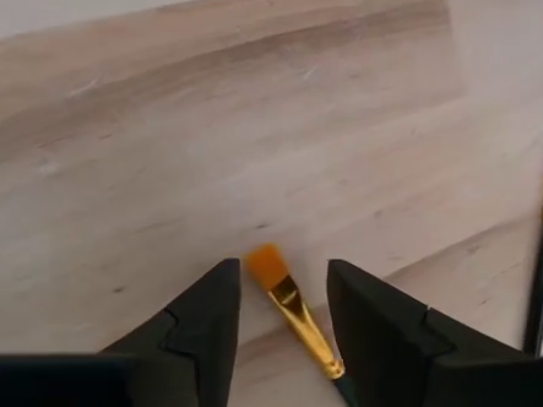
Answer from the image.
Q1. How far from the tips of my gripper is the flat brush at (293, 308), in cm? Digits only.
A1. 0.8

